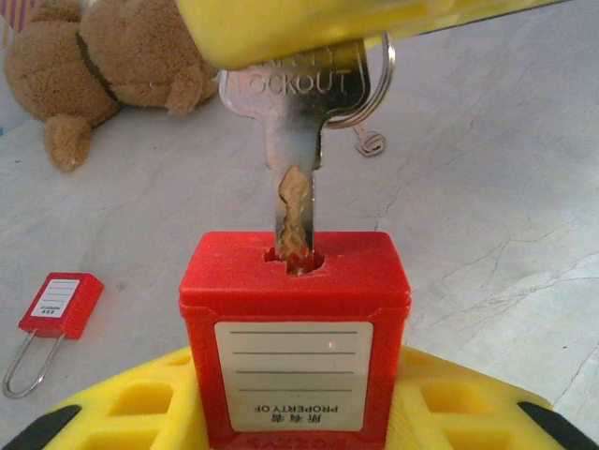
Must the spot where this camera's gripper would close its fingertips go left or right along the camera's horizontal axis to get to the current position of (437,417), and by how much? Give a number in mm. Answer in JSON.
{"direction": "right", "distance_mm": 23}

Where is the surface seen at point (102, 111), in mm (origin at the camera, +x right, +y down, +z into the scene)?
(-221, -132, 419)

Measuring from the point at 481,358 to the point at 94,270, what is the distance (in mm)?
291

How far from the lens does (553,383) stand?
0.628ft

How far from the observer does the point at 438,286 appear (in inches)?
9.32

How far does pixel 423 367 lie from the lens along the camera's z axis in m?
0.077

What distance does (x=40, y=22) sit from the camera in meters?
0.389

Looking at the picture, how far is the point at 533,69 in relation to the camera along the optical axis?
1.143 feet

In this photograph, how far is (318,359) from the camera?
0.208ft

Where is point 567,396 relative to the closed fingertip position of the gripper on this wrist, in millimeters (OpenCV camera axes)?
(140, 52, 94)

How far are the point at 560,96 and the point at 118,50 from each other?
41.6 centimetres

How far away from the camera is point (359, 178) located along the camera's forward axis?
307 millimetres

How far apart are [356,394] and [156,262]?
25.9 cm

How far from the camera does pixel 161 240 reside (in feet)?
1.011

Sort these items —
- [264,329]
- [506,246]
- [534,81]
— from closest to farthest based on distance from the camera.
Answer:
[264,329] → [506,246] → [534,81]

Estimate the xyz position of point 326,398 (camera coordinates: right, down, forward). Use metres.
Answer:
(0.006, 0.032, 0.067)

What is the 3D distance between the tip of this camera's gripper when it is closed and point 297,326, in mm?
37

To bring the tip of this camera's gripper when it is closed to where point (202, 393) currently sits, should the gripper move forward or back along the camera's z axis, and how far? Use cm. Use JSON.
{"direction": "back", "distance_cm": 2.3}

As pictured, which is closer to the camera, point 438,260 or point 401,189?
point 438,260

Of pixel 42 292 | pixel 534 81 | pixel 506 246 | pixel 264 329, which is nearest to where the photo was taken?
pixel 264 329

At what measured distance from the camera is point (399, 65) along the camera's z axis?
0.398 m

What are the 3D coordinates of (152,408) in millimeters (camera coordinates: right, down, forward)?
(-28, 36, 71)

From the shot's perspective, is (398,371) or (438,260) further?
(438,260)

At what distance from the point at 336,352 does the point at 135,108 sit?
466 millimetres

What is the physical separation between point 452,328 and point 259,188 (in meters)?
0.187

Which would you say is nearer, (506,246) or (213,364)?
(213,364)

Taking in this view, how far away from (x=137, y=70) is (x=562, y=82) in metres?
0.404
